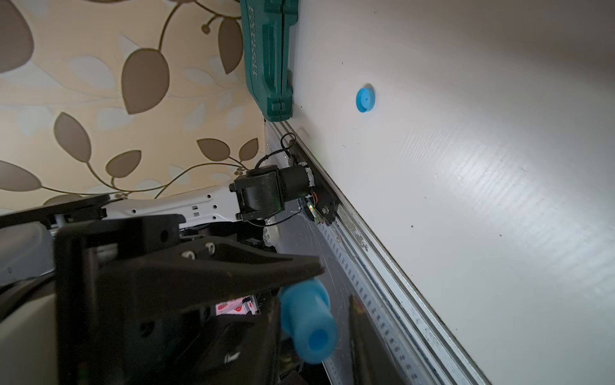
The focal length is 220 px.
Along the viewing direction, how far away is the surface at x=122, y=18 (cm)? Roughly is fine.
Its depth is about 41 centimeters.
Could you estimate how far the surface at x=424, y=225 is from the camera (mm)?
Roughly 220 millimeters from the viewpoint.
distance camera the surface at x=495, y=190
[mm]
I'd say 159 millimeters.
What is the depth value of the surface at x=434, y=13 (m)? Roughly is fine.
It's 0.16 meters away.
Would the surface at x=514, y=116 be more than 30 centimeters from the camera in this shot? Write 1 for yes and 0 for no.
0
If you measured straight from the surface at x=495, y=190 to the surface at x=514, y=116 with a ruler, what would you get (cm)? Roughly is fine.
About 5 centimeters apart.
